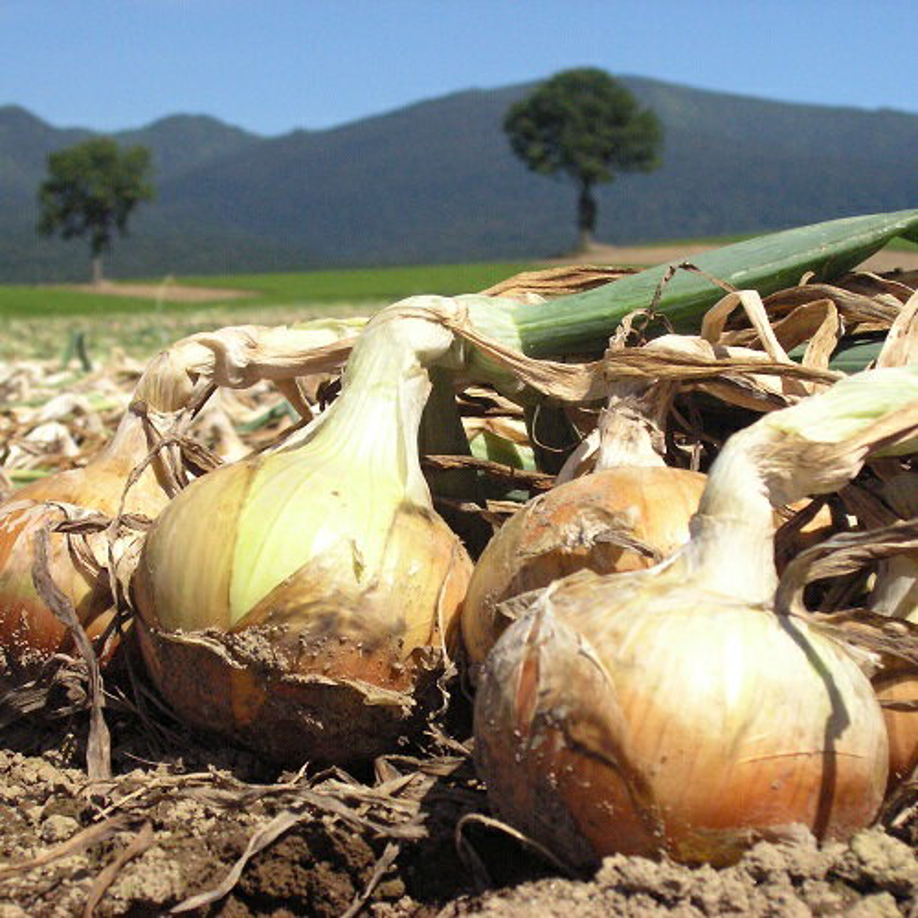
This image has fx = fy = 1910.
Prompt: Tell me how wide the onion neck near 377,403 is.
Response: 2.3 centimeters

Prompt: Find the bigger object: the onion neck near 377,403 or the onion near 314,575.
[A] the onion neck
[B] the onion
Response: [B] the onion

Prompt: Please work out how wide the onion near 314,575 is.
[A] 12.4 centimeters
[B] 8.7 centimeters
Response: [B] 8.7 centimeters

